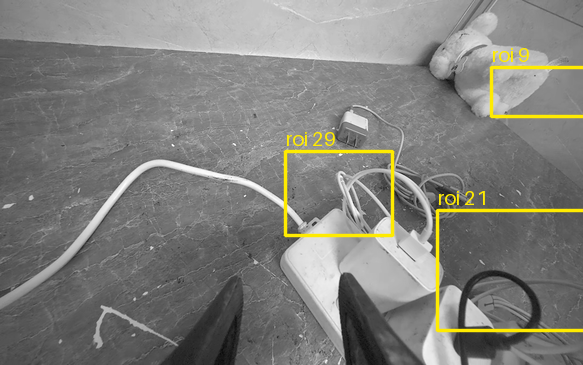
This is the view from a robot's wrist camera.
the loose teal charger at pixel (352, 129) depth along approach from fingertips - 23 centimeters
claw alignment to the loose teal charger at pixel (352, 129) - 9 centimeters right and 1 centimeter up
